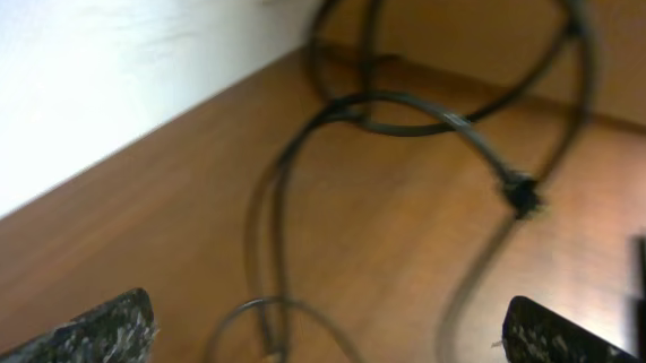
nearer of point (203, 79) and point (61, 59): Point (61, 59).
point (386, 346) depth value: 37.1 centimeters.
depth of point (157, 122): 64.8 centimeters.
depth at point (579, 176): 57.8 centimeters.
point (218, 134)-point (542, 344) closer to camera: Point (542, 344).
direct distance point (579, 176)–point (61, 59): 77.6 centimeters.
